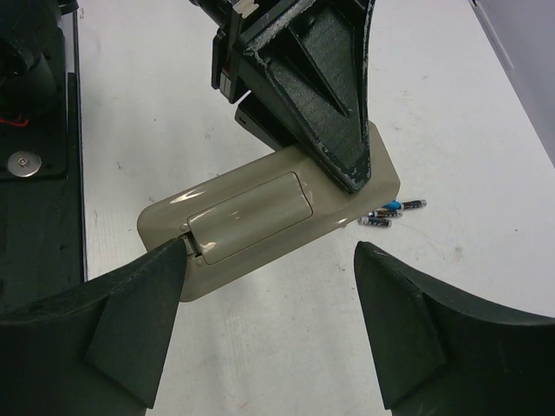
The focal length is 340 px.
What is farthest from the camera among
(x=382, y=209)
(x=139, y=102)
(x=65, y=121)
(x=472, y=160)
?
(x=472, y=160)

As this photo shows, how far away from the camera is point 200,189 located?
0.158 metres

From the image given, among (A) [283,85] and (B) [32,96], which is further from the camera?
(B) [32,96]

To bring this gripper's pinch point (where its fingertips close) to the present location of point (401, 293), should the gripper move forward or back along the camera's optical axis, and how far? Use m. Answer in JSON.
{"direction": "back", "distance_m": 0.054}

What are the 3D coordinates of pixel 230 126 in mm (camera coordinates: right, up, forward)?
(-57, 101, 427)

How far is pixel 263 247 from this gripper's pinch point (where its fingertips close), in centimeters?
1.1

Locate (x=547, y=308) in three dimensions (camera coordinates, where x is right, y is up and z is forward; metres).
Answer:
(0.363, -0.135, 0.451)

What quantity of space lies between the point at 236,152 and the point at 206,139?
0.038m

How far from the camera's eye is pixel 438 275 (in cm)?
42.6

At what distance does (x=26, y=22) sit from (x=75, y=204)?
0.163 meters

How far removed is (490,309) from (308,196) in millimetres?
97

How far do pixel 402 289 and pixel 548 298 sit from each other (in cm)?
50.4

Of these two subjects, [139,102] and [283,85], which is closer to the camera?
[283,85]

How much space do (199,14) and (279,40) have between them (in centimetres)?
40.7

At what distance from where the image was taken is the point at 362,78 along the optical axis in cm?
16.0

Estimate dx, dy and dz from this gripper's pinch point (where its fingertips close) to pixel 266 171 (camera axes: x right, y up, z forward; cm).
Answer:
(-0.1, 3.6, 1.4)

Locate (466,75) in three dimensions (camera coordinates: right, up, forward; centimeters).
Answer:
(33.3, 22.8, 58.9)

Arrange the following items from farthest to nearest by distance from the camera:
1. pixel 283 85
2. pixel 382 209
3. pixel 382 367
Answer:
pixel 382 209
pixel 283 85
pixel 382 367

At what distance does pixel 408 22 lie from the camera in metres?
0.601

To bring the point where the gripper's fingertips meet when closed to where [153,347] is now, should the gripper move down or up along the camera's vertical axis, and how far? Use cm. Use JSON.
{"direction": "down", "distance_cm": 2.7}

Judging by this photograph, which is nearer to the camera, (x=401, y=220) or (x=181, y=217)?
(x=181, y=217)

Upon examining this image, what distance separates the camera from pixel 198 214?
0.501ft

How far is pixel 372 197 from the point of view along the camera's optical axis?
17.1 cm

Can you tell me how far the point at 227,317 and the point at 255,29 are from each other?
0.916 ft

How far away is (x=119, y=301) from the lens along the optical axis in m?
0.087

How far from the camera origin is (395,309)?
0.328 ft

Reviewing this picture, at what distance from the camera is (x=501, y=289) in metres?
0.443
